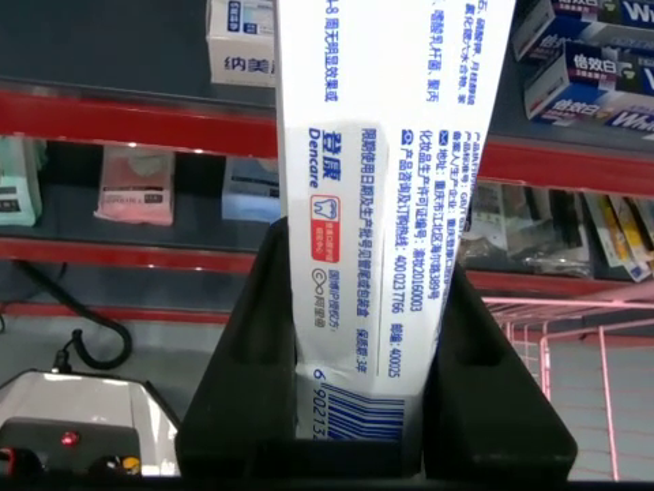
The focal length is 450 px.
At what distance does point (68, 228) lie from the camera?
69.5cm

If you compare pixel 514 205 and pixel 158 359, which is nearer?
pixel 514 205

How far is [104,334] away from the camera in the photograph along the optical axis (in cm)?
111.1

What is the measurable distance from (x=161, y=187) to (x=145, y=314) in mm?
529

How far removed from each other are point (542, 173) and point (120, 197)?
0.585m

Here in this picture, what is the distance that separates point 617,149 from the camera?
1.269 ft

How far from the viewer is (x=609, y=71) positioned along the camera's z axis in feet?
1.119

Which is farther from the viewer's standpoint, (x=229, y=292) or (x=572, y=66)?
(x=229, y=292)

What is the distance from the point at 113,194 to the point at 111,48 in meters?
0.397

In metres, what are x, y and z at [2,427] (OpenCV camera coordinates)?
(-0.652, 0.365, 0.858)

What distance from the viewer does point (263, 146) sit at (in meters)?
0.346

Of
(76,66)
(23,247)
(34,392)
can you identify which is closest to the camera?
(76,66)

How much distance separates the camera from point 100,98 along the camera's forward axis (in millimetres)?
316

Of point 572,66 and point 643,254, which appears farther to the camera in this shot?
point 643,254

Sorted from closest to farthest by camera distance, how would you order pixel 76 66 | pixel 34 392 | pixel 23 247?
pixel 76 66
pixel 23 247
pixel 34 392

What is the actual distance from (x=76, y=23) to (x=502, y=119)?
34.6 centimetres

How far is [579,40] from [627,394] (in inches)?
51.47

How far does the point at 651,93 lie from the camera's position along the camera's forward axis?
34.1cm

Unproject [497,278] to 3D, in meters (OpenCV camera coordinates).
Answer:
(0.300, 0.060, 0.791)

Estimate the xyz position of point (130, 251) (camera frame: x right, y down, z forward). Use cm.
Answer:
(-31.7, 1.1, 70.3)

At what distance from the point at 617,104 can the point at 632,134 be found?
0.054 meters

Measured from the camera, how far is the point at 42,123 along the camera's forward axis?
0.320m

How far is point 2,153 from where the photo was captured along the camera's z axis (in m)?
0.632
